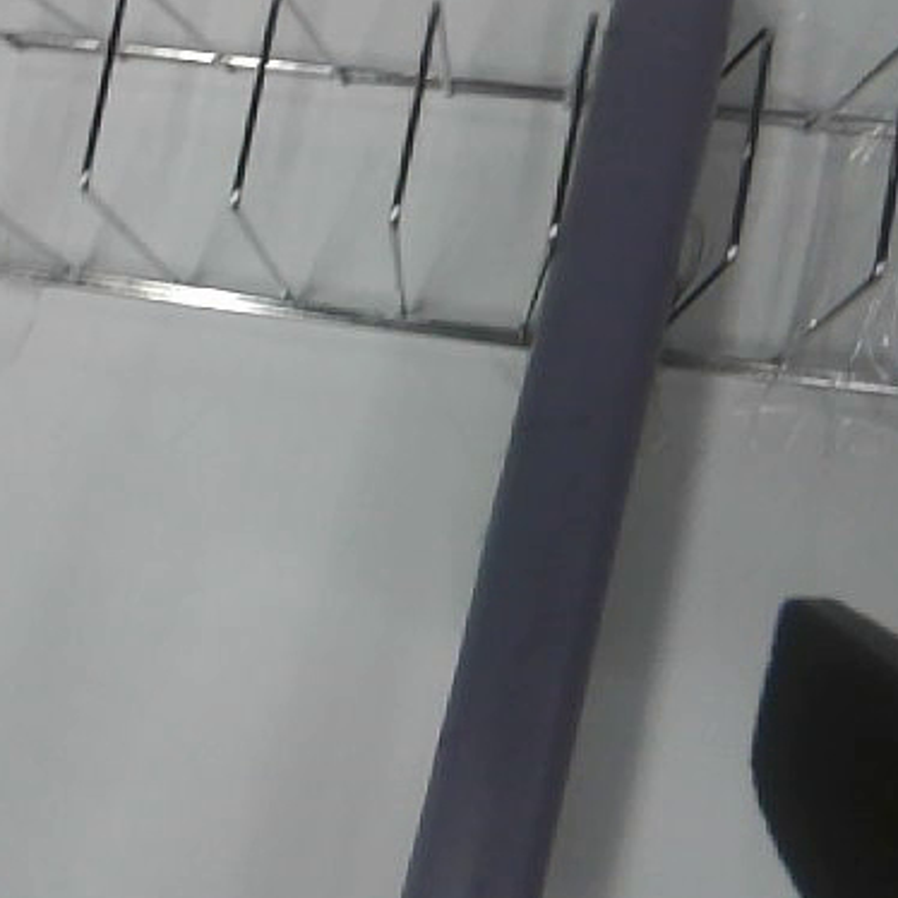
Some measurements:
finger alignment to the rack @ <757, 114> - right 14.1 cm; up 1.4 cm
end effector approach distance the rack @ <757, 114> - 27.1 cm
